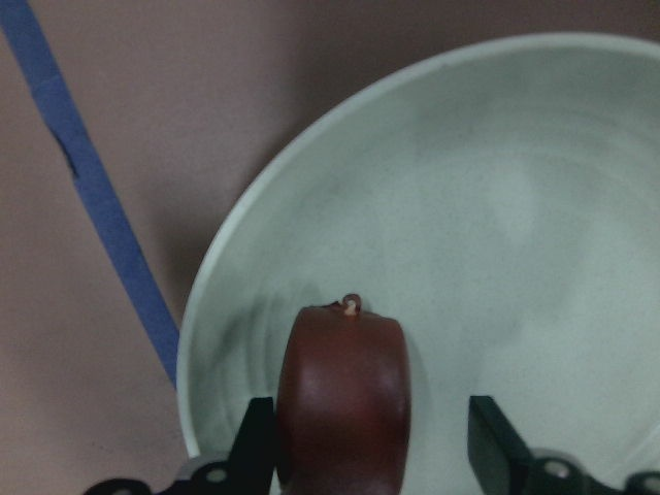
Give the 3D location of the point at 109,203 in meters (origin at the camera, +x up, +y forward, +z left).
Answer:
(0.013, 0.142, 0.067)

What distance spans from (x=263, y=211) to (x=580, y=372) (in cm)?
12.5

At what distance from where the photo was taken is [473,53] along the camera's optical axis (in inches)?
4.28

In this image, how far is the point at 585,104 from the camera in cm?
13.0

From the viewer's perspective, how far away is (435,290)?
154 mm

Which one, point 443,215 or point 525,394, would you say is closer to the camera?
point 443,215

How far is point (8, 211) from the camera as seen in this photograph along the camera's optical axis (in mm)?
141

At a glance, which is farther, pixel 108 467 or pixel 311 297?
pixel 108 467

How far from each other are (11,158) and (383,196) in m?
0.108

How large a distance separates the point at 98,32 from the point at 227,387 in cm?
10.8

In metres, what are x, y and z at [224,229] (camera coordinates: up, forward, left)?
(0.004, 0.118, 0.027)

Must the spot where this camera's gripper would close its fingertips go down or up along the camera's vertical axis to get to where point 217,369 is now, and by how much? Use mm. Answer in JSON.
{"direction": "up", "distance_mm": 21}

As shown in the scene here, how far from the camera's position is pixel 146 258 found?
14.8cm

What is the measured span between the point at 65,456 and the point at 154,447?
3.2 centimetres

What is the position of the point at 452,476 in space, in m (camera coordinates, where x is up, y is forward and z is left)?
(-0.087, 0.179, -0.044)

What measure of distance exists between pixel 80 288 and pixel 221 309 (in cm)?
5.0

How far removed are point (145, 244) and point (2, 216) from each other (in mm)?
42

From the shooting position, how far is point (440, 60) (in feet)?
0.356

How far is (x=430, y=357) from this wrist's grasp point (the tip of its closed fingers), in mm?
29

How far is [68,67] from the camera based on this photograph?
129 millimetres

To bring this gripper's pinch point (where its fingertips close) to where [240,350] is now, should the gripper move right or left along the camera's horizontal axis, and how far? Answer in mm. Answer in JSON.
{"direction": "left", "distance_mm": 41}

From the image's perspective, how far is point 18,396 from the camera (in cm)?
16.2

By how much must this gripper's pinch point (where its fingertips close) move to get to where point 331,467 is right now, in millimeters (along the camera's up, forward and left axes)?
(-2, -29, 13)

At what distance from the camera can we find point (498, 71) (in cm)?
11.7
